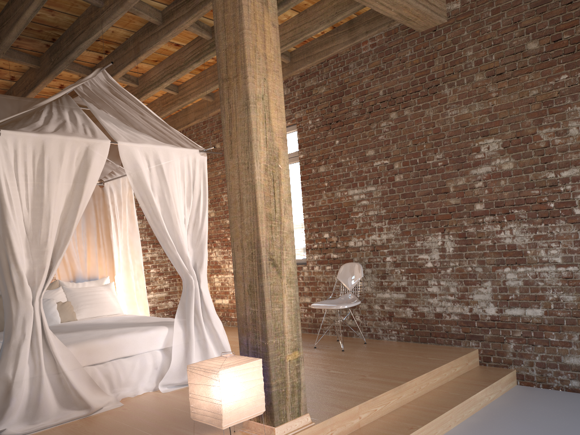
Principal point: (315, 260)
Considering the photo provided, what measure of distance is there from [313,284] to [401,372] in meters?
2.29

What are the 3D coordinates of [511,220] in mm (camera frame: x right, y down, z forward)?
(1787, -364, 4538)

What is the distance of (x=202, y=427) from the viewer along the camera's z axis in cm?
326

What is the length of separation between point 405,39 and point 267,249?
333 centimetres

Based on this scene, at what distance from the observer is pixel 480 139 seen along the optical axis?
4.69 m

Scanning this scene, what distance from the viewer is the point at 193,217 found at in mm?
4619

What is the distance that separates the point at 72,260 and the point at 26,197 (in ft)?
8.10

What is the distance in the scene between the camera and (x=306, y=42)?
5954 millimetres

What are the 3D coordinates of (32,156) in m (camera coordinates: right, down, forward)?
(-2.05, -0.76, 3.62)

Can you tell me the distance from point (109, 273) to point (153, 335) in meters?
2.30

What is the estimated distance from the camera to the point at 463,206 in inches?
191

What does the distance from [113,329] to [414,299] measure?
2.99 meters

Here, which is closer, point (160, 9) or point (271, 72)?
point (271, 72)

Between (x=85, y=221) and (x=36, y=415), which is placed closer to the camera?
(x=36, y=415)

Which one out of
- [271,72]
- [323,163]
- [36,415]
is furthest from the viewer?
[323,163]

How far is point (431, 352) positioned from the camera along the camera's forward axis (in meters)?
4.87

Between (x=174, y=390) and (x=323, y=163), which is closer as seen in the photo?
(x=174, y=390)

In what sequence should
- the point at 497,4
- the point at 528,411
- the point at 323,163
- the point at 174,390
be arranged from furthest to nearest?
the point at 323,163
the point at 497,4
the point at 174,390
the point at 528,411

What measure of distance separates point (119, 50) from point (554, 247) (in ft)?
16.2

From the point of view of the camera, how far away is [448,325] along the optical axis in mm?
5054

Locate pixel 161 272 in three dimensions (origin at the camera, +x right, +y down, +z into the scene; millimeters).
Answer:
(-2513, 197, 8199)

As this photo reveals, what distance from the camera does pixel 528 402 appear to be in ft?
13.5

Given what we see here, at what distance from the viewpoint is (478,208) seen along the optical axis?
4743mm
